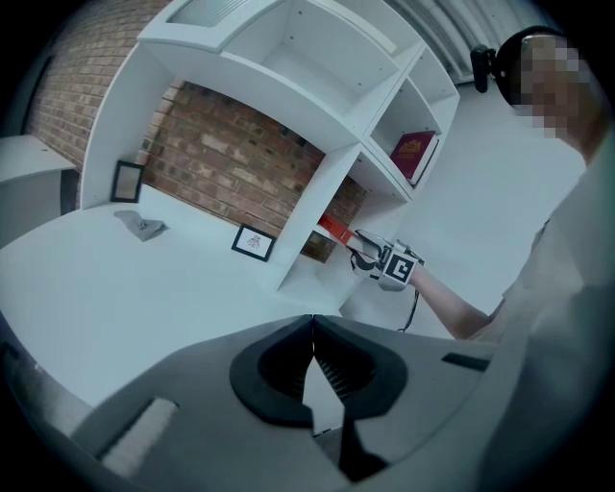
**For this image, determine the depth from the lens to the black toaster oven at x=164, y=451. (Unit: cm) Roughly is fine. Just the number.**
black toaster oven not visible

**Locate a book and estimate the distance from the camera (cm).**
x=334, y=228, 38 cm

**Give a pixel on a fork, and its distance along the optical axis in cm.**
no fork visible

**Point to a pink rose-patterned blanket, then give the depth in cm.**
not in frame

